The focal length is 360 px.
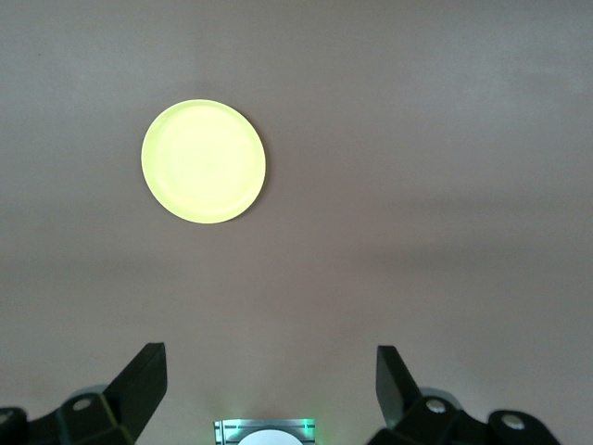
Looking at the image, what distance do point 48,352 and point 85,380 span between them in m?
0.08

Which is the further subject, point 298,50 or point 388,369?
point 298,50

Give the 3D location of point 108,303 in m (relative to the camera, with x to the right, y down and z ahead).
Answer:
(-0.329, 0.138, 0.616)

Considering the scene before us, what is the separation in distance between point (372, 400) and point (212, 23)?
69.6cm

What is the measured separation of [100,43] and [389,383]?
58.4 centimetres

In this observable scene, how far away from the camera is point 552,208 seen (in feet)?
1.91

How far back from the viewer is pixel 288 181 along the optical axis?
564mm

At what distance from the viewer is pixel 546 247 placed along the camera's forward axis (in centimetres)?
60.2

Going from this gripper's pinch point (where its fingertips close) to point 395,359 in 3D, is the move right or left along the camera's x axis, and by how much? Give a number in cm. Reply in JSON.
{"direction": "right", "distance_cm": 4.6}

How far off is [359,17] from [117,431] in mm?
553

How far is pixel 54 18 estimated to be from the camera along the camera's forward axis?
0.49 meters

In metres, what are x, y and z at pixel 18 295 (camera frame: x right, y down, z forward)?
(-0.481, 0.122, 0.608)

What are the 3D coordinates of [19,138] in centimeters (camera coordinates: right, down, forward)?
(-42.3, -12.9, 53.8)

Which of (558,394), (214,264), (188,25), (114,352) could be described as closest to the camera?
(188,25)

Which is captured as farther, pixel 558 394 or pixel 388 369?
pixel 558 394

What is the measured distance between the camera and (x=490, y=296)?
62.5cm

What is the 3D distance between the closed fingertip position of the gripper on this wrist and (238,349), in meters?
0.52

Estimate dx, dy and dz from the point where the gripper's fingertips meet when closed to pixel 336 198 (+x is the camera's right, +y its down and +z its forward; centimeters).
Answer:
(7.1, -10.0, 40.9)

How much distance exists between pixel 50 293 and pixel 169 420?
32.4cm

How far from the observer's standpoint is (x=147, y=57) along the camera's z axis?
0.51 m

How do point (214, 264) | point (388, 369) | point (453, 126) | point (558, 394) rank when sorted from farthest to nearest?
point (558, 394) → point (214, 264) → point (453, 126) → point (388, 369)

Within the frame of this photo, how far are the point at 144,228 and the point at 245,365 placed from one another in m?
0.30

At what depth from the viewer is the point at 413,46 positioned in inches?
20.21

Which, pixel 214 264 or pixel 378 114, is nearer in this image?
pixel 378 114

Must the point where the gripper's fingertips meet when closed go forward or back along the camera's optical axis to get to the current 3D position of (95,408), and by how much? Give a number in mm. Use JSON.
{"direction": "back", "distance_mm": 59}

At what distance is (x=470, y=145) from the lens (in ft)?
1.81

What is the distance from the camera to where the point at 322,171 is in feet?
1.84
